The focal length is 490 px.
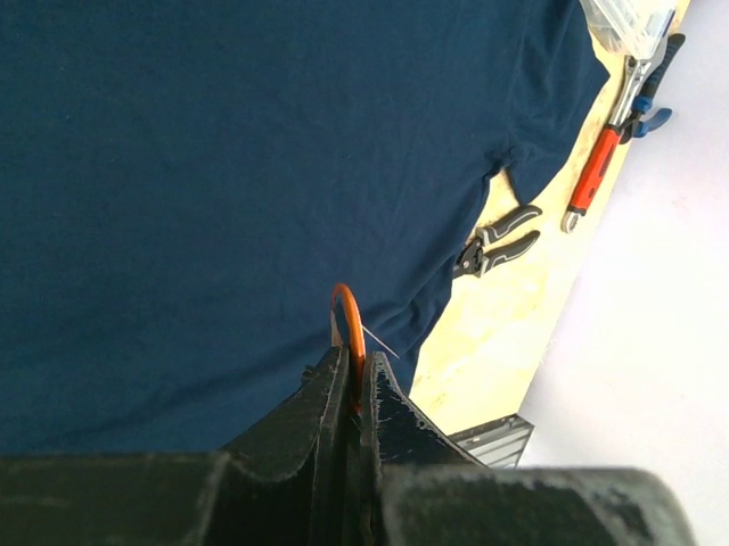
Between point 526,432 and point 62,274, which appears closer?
point 62,274

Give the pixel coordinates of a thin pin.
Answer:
(379, 342)

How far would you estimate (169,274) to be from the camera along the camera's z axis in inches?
11.91

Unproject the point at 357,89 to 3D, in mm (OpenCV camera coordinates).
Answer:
(-5, -125, 334)

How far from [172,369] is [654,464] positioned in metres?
0.643

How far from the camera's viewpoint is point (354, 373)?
0.125 metres

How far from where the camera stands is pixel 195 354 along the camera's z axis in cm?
33.7

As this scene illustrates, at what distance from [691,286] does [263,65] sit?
0.607 metres

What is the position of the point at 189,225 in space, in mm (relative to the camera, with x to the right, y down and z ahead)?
(-105, -28, 299)

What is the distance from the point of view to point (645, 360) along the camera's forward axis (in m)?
0.661

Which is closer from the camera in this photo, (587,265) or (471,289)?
(471,289)

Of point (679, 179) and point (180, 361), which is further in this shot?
point (679, 179)

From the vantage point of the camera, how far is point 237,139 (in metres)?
0.295

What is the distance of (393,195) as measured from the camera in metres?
0.394

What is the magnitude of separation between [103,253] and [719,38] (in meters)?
0.749

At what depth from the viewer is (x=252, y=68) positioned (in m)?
0.284

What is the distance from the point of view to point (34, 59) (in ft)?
0.731

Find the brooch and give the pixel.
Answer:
(347,324)

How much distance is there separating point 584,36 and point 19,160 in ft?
1.524
